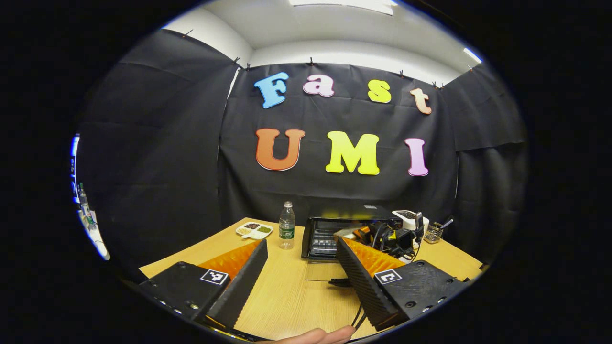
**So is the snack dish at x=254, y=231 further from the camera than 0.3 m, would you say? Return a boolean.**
true

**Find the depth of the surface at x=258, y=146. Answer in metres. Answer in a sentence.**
Relative to the camera, the surface at x=258, y=146 sits at a depth of 0.936 m.

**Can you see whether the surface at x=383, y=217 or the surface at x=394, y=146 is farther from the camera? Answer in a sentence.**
When the surface at x=383, y=217 and the surface at x=394, y=146 are compared by camera distance, the farther is the surface at x=394, y=146.

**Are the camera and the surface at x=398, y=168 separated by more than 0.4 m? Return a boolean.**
true

